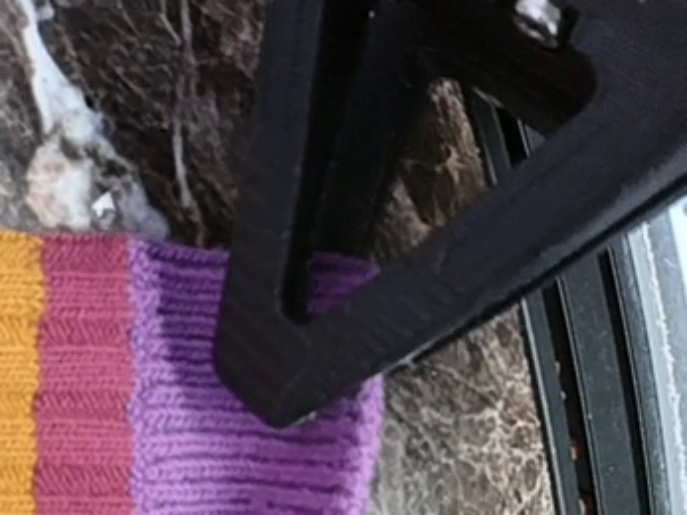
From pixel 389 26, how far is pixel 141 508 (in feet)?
0.260

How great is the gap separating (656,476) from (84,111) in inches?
7.50

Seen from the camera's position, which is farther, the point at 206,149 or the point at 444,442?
the point at 444,442

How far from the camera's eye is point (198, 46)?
0.380 ft

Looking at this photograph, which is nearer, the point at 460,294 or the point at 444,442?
the point at 460,294

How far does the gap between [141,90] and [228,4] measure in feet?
0.087

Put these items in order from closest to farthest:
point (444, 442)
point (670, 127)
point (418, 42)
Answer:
point (670, 127), point (418, 42), point (444, 442)

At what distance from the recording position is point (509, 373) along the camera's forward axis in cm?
15.4

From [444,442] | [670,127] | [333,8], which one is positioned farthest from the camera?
[444,442]

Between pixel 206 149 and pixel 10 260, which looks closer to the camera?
pixel 10 260

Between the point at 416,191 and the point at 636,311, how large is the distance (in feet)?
0.307

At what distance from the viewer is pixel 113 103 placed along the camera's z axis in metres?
0.105

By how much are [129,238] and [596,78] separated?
7.0 cm

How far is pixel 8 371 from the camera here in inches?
3.30

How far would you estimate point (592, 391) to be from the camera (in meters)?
0.174

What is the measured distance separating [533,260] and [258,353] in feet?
0.135

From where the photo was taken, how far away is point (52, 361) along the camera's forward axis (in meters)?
0.088

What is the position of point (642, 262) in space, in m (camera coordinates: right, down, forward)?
(0.091, 0.002, 0.194)

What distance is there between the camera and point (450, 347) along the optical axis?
144 millimetres

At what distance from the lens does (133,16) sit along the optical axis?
10.9cm

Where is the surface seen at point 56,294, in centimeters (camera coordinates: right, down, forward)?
(-4.1, 0.5, 9.0)

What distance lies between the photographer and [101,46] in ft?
0.343

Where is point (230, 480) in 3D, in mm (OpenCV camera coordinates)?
(-17, 34, 99)
